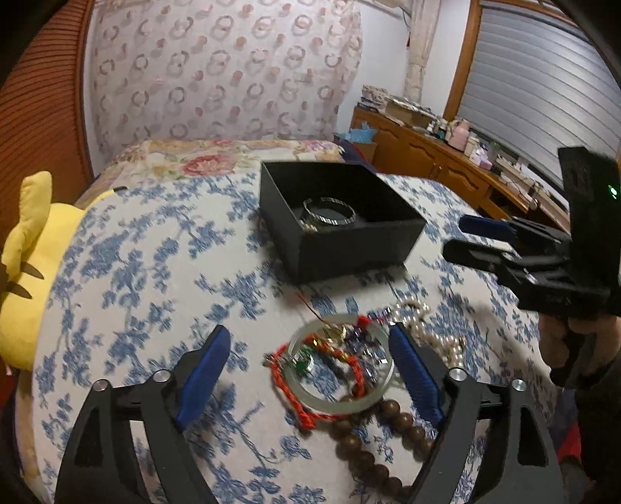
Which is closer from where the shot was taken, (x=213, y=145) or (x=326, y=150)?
(x=213, y=145)

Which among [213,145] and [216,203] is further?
[213,145]

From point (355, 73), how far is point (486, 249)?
2.315 metres

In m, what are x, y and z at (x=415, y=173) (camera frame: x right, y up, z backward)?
(0.743, 0.640, -1.478)

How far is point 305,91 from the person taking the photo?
1664 mm

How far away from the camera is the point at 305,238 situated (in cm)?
15.8

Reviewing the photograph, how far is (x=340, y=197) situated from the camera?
29.4 centimetres

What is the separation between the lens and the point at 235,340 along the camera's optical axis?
0.152 metres

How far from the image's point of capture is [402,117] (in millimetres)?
1481

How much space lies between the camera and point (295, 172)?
0.825 feet

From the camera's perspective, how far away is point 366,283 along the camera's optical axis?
212mm

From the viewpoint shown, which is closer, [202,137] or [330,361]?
[330,361]

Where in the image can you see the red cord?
(277, 375)

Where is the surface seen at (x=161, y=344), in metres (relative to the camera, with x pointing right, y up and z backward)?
(-0.103, -0.056, -0.136)

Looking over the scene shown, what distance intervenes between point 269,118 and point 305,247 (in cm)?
205.8

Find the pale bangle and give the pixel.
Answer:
(341, 368)

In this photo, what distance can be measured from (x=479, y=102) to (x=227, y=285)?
83.89 inches

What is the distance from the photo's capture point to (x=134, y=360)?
12.1 cm

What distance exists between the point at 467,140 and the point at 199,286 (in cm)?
182.3
